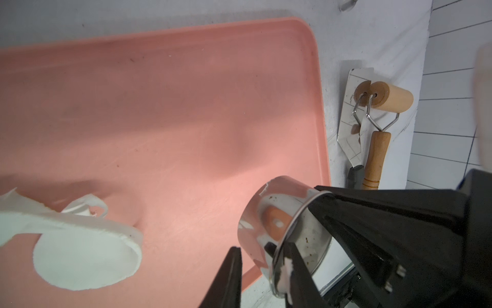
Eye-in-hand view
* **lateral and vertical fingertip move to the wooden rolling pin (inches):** right by 8.4, then up by 1.6
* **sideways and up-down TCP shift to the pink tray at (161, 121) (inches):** left by 3.1, then up by 1.7
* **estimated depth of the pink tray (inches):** 5.9
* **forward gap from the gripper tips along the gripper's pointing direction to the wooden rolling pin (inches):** 8.1
